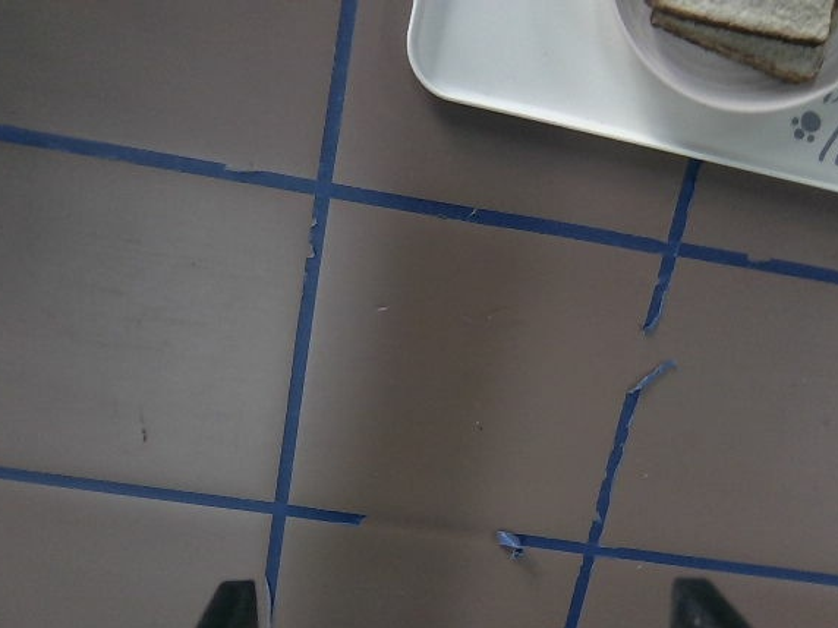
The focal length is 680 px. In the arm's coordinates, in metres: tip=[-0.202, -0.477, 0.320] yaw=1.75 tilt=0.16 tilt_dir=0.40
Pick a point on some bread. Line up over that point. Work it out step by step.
Bread: at (793, 21)
Where the gripper would land: (406, 318)
Offset right in the picture ≈ 0.235 m
Offset up in the picture ≈ 0.184 m
Picture right, in the arm's axes = (cos(yaw), sin(yaw)) = (cos(1.75), sin(1.75)) = (-0.178, 0.984)
Picture up, in the arm's axes = (-sin(yaw), cos(yaw)) = (-0.984, -0.178)
Move = offset right × picture right + offset up × picture up = 0.235 × (-0.178, 0.984) + 0.184 × (-0.984, -0.178) = (-0.223, 0.198) m
New position = tip + move = (-0.202, -0.477) + (-0.223, 0.198) = (-0.425, -0.279) m
Distance to move = √((-0.223)² + 0.198²) = 0.298 m
Lined up before moving (within 0.02 m)? 0.298 ≥ 0.02, so no
